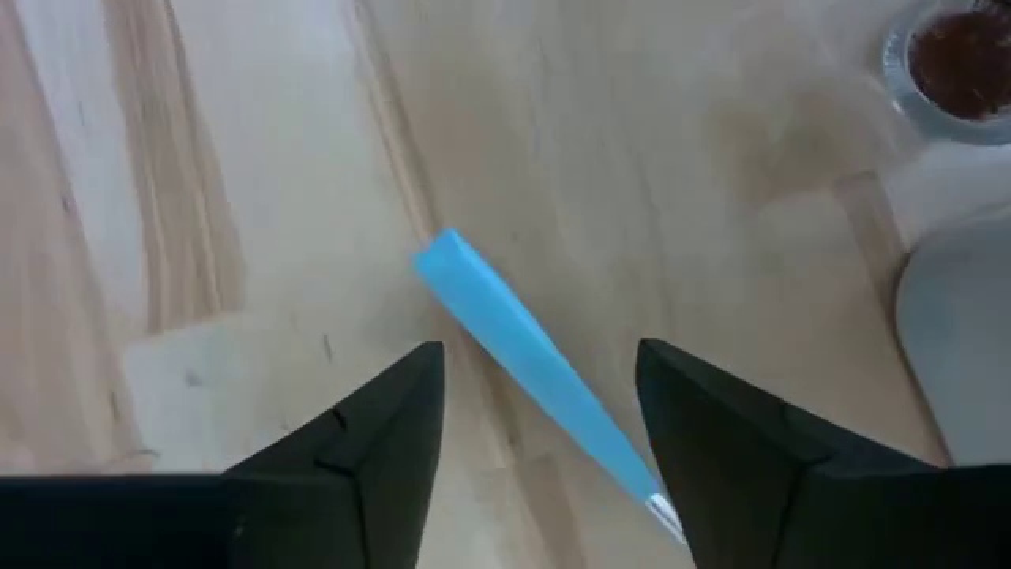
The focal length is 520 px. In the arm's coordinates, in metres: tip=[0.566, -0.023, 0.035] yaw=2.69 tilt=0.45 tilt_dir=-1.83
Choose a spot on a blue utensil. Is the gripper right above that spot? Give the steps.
Blue utensil: at (529, 364)
Spot straight below the gripper: (552, 360)
Offset right in the image ≈ -0.006 m
Offset up in the image ≈ -0.001 m
Image right, in the arm's axes = (cos(yaw), sin(yaw)) = (cos(2.69), sin(2.69)) = (-0.900, 0.436)
Image up, in the arm's axes = (-sin(yaw), cos(yaw)) = (-0.436, -0.900)
Move = offset right × image right + offset up × image up = -0.006 × (-0.900, 0.436) + (-0.001) × (-0.436, -0.900) = (0.006, -0.002) m
New position = tip + move = (0.566, -0.023) + (0.006, -0.002) = (0.572, -0.025) m
Distance to move = √(0.006² + (-0.002)²) = 0.006 m
Lined up (within 0.02 m)? 0.006 < 0.02, so yes
